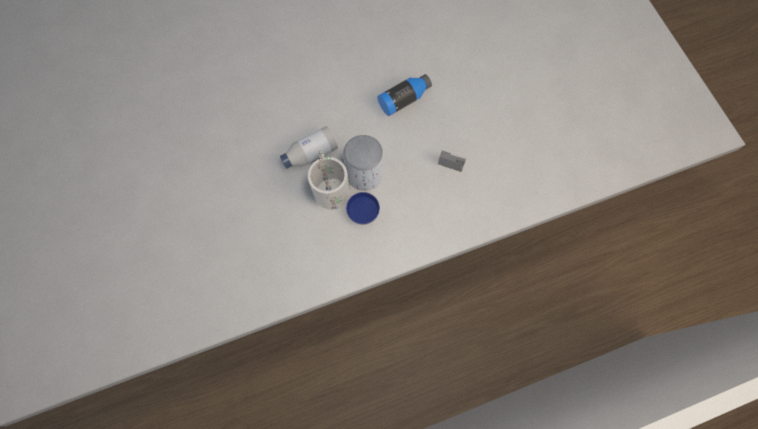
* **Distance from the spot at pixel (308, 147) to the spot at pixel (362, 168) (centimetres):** 14 centimeters
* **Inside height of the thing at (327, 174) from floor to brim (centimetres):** 9 centimeters
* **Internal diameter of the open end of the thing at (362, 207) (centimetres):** 6 centimeters
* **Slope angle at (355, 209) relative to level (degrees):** 0°
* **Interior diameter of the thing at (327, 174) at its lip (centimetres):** 6 centimeters
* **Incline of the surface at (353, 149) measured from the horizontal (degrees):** 0°
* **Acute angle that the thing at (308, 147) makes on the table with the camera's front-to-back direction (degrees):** 61°
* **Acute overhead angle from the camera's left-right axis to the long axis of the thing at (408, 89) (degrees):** 33°
